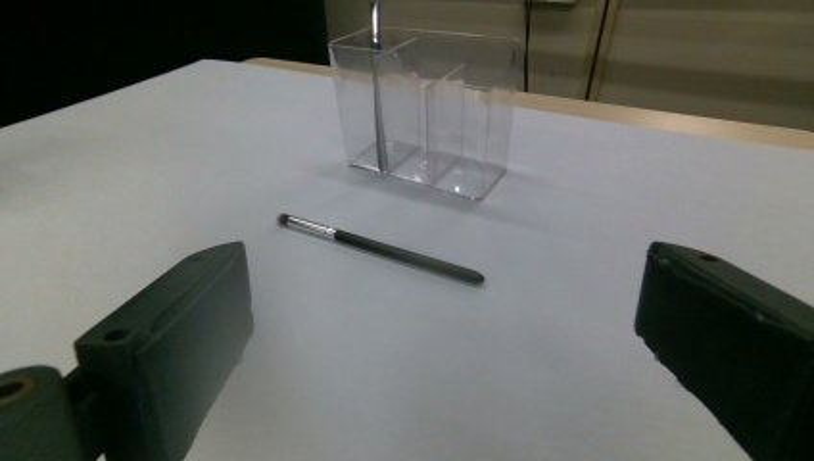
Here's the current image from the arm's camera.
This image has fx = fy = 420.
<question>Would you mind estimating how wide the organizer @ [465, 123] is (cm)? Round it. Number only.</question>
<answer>13</answer>
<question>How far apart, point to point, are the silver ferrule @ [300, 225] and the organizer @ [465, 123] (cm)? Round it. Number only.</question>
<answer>13</answer>
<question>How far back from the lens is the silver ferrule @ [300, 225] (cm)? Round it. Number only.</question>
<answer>29</answer>
